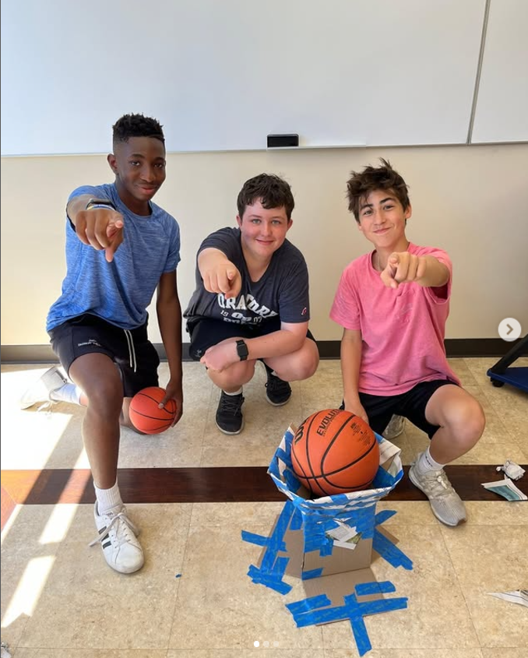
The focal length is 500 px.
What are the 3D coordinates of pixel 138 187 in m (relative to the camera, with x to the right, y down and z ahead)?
(-0.43, -0.48, 1.70)

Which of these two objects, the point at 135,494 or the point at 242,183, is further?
the point at 242,183

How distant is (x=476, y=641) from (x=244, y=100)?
205 cm

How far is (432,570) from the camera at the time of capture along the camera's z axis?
149cm

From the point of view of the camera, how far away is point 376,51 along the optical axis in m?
2.02

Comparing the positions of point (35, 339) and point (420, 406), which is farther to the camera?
point (35, 339)

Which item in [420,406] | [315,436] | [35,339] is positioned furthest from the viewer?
[35,339]

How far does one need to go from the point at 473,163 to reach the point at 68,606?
89.6 inches

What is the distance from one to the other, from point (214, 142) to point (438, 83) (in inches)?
37.8

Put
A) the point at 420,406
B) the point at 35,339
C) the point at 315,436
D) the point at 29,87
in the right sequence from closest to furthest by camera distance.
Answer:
the point at 315,436 < the point at 420,406 < the point at 29,87 < the point at 35,339

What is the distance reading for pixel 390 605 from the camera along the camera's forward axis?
1.39 metres

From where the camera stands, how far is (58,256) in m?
2.46

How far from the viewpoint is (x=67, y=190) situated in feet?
7.65

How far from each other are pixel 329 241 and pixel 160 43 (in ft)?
3.60

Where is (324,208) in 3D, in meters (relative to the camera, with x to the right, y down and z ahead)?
(0.28, -0.56, 2.32)

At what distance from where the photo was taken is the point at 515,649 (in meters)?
1.28

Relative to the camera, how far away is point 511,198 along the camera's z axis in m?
2.30

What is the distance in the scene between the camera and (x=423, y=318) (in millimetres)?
1710

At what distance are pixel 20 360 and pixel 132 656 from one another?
1.82m

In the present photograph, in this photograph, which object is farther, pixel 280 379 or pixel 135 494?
pixel 280 379

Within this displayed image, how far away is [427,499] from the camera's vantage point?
5.64ft

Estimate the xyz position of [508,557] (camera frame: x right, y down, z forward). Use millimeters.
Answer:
(740, 694, 1519)

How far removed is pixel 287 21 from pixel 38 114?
1117 mm
